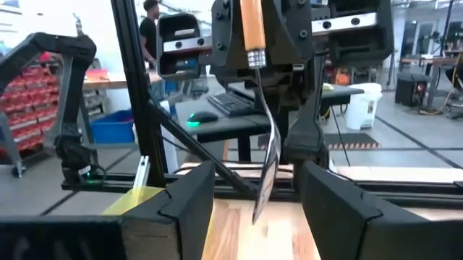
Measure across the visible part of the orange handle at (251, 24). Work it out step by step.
True size ≈ 1.2 cm
Opposite edges: (242, 25), (262, 23)
Size in the image = √((262 − 242)² + (25 − 23)²) = 20 px
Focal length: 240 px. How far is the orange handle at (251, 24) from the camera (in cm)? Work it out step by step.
Distance from the camera = focal length × true size / size in the image = 240 × 1.2 / 20 = 14.4 cm
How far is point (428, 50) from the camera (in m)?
4.290
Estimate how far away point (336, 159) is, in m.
2.524
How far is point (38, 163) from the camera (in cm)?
284.7
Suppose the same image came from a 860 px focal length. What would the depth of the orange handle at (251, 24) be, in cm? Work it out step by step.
Distance from the camera = focal length × true size / size in the image = 860 × 1.2 / 20 = 51.6 cm
